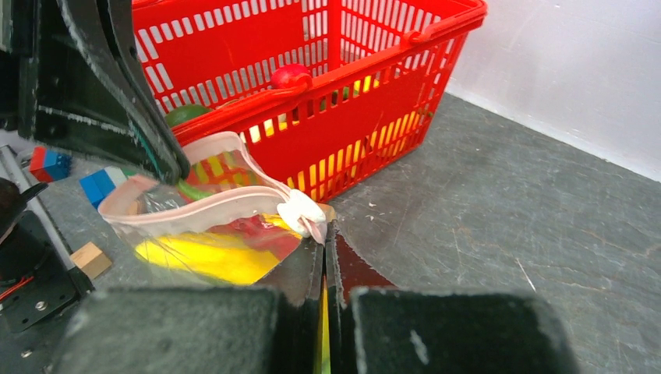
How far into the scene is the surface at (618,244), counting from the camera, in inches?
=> about 18.2 in
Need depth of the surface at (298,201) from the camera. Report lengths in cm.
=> about 12.6 cm
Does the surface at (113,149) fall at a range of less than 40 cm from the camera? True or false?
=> true
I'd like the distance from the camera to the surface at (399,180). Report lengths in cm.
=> about 54.8 cm
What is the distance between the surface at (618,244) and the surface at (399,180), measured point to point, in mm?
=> about 312 mm
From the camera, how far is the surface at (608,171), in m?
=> about 0.556 m
